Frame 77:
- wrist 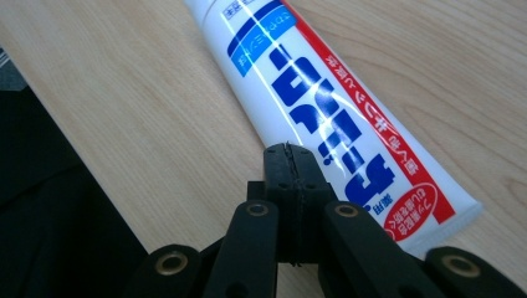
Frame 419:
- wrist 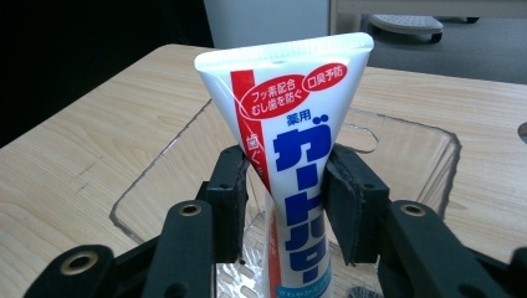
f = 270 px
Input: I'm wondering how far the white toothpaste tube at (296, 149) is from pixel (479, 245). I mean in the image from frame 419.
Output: About 17.6 cm.
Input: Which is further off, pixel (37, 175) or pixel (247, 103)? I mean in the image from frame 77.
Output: Pixel (37, 175).
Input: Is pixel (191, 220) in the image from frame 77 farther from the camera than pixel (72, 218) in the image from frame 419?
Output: Nope.
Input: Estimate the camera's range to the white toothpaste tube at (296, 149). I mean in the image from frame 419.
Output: About 8.4 cm.
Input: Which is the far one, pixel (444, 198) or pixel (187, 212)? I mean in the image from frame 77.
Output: Pixel (187, 212).
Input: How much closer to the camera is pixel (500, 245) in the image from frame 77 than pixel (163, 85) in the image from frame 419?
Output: 28.8 cm.
